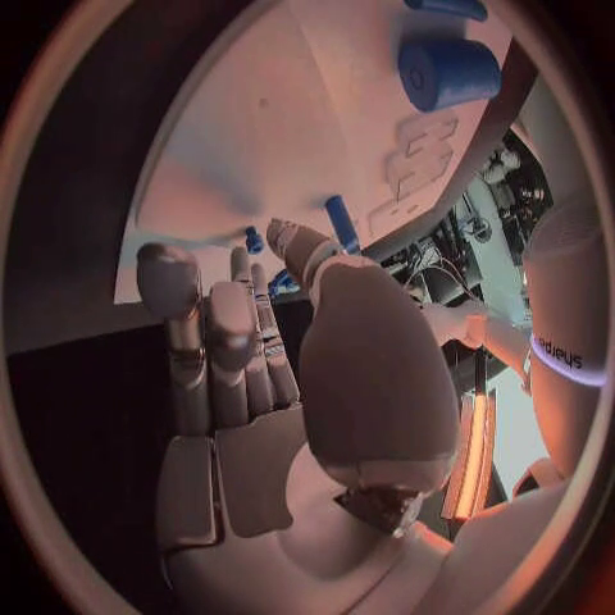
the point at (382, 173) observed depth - 15 cm.
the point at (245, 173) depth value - 9 cm.
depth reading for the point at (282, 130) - 7 cm.
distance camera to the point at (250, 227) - 12 cm.
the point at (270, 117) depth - 6 cm.
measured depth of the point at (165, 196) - 7 cm.
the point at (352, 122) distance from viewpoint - 8 cm.
